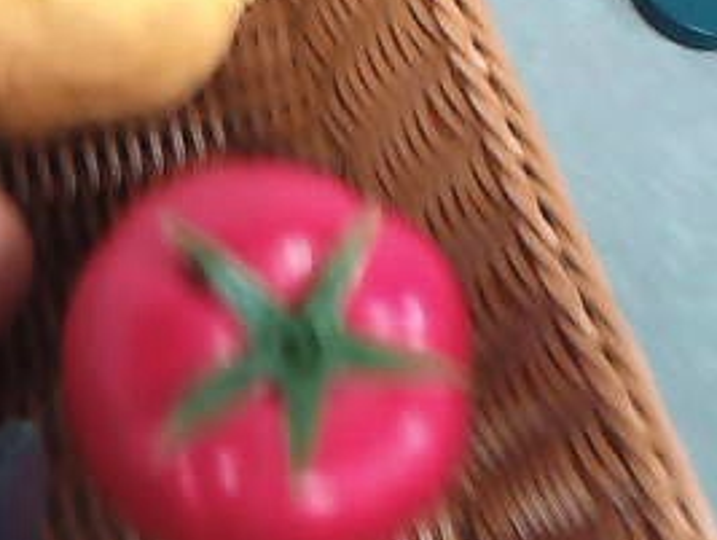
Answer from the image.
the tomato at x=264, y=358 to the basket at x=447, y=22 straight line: 9.1 cm
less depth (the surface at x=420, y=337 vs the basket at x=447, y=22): the surface at x=420, y=337
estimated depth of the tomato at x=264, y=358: 22.2 cm
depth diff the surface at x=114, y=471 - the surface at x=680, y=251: -9.3 cm
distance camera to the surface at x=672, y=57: 34.1 cm
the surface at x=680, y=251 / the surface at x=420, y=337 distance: 11.9 cm
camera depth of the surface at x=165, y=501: 22.3 cm
